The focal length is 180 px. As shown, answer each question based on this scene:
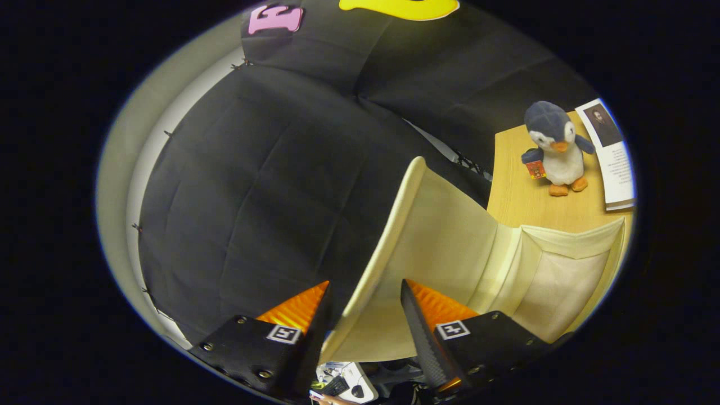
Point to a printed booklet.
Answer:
[613,157]

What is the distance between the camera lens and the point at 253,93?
59.9 cm

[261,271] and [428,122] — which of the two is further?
[428,122]

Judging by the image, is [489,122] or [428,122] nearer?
[489,122]

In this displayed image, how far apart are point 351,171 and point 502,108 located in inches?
26.22

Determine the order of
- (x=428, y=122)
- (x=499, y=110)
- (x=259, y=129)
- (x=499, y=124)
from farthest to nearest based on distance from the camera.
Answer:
1. (x=428, y=122)
2. (x=259, y=129)
3. (x=499, y=124)
4. (x=499, y=110)

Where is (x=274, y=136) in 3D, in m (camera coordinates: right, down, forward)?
(-0.378, -0.346, 0.643)

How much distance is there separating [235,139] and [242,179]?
219 millimetres

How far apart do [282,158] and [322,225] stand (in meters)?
0.348

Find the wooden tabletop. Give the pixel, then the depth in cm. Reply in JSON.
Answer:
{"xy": [517, 190], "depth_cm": 37.9}

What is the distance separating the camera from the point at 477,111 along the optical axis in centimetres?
51.4

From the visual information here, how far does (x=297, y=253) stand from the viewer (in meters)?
0.655

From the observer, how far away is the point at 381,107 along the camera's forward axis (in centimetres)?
78.1

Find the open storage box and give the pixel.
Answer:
(562,275)

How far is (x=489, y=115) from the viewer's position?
493mm

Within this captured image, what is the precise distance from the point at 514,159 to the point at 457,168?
50.8cm

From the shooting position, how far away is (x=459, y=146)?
32.40 inches

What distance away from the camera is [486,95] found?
40.7 cm

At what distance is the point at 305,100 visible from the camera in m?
0.669

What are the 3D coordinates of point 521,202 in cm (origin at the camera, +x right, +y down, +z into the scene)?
(40.1, -2.1, 35.3)

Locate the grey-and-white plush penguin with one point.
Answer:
(554, 149)
